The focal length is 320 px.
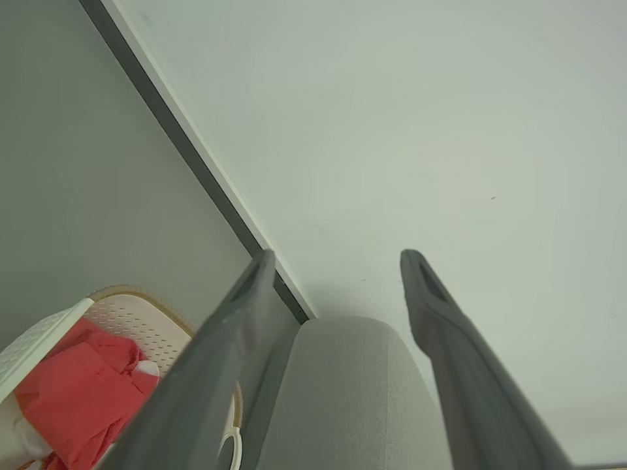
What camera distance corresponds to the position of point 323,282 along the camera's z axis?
0.77m

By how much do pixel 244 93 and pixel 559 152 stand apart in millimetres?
563

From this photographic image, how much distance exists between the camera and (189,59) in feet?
1.81

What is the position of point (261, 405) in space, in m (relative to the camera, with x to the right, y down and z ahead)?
(-0.107, 0.353, 0.642)

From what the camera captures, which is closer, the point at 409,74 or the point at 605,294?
the point at 409,74

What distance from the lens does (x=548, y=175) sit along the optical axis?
546 millimetres

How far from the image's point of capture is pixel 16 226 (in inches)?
15.95

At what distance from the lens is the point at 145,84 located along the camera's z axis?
0.58 m

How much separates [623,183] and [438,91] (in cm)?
38.4

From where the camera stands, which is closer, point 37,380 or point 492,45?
point 37,380

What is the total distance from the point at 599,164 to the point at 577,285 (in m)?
0.29

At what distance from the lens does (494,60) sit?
1.564 feet

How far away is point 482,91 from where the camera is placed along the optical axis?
1.647 feet

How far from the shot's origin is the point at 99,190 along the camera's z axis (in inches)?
20.39

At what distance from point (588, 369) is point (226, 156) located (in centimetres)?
106.6

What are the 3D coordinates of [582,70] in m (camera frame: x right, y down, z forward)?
(0.417, -0.257, 0.454)

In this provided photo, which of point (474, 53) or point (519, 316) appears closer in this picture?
point (474, 53)
